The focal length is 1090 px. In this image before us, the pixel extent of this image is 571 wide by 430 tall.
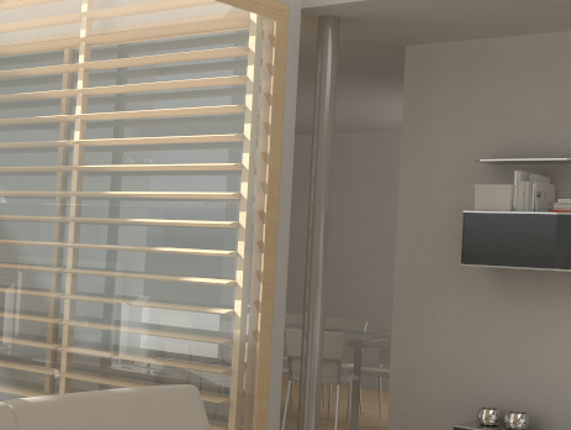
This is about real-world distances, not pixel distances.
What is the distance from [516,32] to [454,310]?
166cm

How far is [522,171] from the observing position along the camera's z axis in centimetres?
625

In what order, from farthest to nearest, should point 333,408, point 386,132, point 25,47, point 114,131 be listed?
point 386,132
point 333,408
point 114,131
point 25,47

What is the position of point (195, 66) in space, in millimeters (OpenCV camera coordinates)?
(-436, -723, 5340)

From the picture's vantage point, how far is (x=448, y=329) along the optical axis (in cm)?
650

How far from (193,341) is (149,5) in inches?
63.7

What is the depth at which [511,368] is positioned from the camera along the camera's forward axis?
6216mm

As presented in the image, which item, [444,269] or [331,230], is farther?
[331,230]

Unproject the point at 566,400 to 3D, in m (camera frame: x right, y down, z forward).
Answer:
(1.55, 1.03, 5.99)

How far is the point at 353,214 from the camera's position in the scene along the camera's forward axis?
38.4ft

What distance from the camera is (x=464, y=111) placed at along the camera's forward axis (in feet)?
21.4

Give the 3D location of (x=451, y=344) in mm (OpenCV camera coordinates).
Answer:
(992, 767, 6478)

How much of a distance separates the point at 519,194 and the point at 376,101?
352 cm

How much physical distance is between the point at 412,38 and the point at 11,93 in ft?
9.36

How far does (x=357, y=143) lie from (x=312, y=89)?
2964 mm

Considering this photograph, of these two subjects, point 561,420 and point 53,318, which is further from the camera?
point 561,420

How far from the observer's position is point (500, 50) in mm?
6387

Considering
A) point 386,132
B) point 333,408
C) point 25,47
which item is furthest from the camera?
point 386,132

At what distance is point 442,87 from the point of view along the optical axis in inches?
261

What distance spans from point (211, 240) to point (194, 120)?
1.97ft

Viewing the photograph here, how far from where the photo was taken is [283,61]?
230 inches

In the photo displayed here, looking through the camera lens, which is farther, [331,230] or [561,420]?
[331,230]

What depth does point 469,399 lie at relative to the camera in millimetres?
6382
